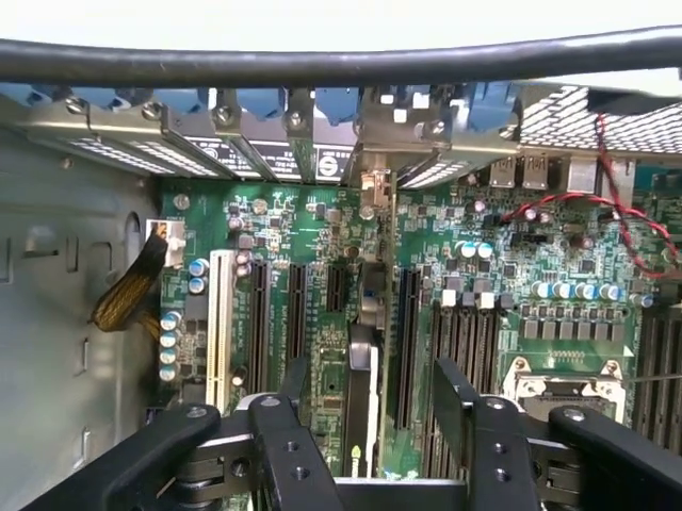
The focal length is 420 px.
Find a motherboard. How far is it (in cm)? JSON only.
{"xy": [536, 300], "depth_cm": 23.8}
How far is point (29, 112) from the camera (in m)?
0.113
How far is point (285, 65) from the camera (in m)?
0.077
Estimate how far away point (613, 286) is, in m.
0.232
